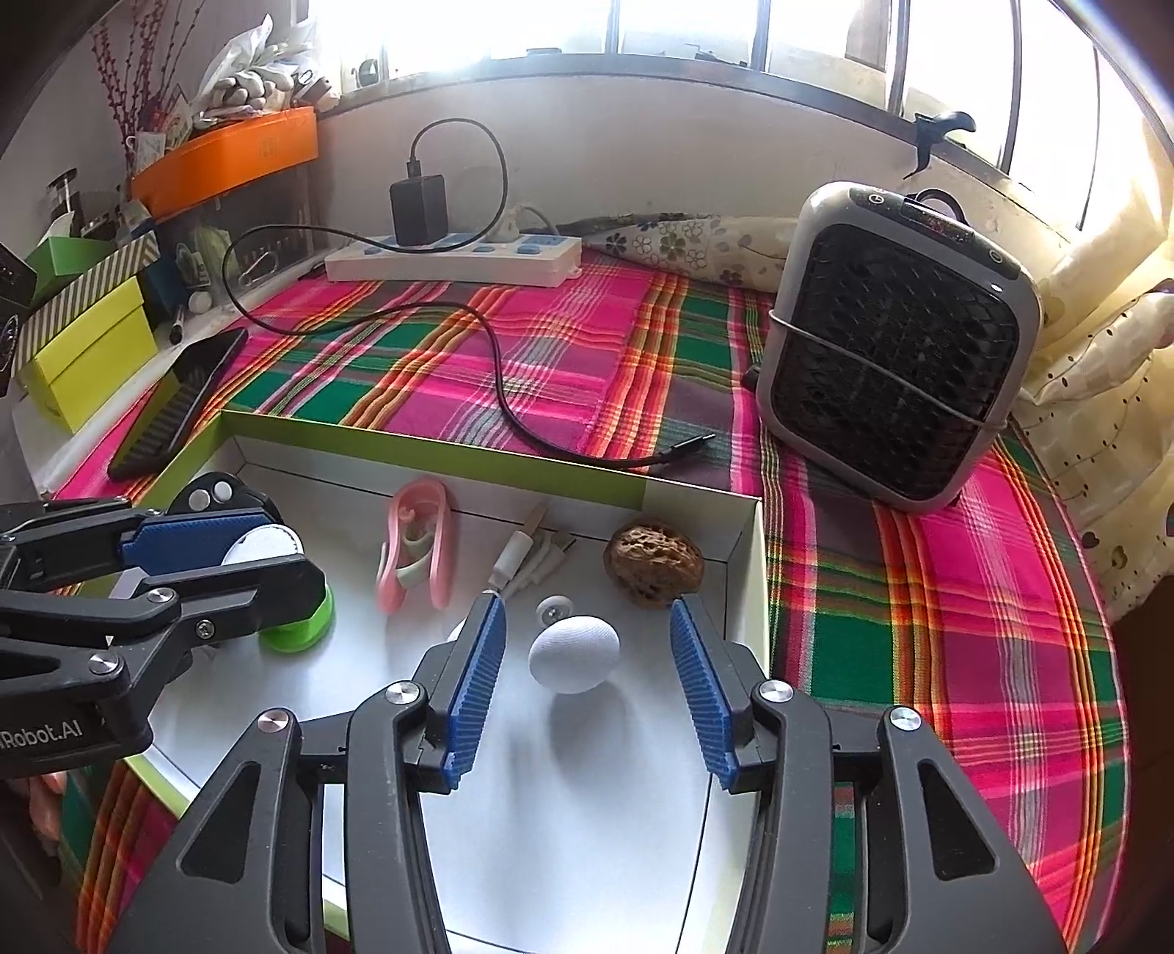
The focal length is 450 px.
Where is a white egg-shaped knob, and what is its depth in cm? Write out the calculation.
Pixel: (577, 650)
Edges: (529, 654), (619, 654)
Size in pixels = 619 - 529 = 90 px
Actual size ≈ 2.5 cm
Depth = focal length * actual size / size in pixels = 450 * 2.5 / 90 = 12.5 cm
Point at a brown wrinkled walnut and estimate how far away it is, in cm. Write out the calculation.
Pixel: (650, 561)
Edges: (624, 593), (683, 535)
Size in pixels = sqrt((683 - 624)^2 + (593 - 535)^2) = 83 px
Actual size ≈ 2.5 cm
Depth = focal length * actual size / size in pixels = 450 * 2.5 / 83 = 13.6 cm
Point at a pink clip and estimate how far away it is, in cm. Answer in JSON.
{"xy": [422, 541], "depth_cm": 14.4}
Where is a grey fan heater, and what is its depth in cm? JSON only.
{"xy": [902, 323], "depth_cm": 13.3}
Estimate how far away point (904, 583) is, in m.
0.154
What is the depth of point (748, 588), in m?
0.127
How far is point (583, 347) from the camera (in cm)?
26.6
